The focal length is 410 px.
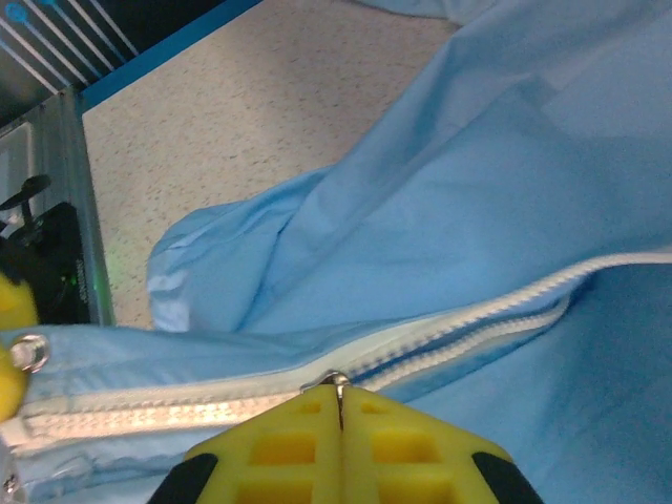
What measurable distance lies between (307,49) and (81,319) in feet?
1.02

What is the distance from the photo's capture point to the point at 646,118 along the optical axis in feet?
0.71

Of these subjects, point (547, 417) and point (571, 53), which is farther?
point (571, 53)

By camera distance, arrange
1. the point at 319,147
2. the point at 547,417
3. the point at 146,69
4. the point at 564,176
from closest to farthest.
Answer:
the point at 547,417 < the point at 564,176 < the point at 319,147 < the point at 146,69

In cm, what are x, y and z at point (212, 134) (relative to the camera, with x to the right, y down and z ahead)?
(-11.5, -11.2, 37.7)

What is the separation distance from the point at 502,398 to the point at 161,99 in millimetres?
426

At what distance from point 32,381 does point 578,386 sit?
20.9 centimetres

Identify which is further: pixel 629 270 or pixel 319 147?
pixel 319 147

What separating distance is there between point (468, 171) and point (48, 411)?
208 mm

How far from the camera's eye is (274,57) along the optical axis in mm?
405

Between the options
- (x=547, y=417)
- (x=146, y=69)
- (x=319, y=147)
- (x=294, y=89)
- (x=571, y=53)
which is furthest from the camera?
(x=146, y=69)

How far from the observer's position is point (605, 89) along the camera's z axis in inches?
8.92

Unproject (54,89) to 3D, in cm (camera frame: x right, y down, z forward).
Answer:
(-35.1, -20.6, 50.3)

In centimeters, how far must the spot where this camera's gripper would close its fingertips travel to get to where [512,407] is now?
12.5

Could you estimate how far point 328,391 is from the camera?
0.09 metres

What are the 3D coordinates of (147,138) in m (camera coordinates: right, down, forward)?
(-0.189, -0.118, 0.407)

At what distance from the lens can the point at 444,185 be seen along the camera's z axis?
224mm

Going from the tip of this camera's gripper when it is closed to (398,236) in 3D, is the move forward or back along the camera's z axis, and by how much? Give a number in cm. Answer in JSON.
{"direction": "forward", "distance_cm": 12.6}

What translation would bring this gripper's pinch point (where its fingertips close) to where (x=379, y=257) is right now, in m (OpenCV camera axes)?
(0.021, -0.034, 0.123)

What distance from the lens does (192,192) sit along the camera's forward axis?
0.35 metres

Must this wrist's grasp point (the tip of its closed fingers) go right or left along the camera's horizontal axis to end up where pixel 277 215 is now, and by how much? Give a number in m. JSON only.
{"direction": "left", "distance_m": 0.042}

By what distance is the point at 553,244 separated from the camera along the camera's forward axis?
7.95 inches

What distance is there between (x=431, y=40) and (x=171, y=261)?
27.6 centimetres

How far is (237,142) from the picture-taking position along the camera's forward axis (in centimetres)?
36.2

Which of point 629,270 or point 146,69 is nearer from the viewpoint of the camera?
point 629,270

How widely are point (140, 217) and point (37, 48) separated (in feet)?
0.95

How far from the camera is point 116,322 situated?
0.31 meters
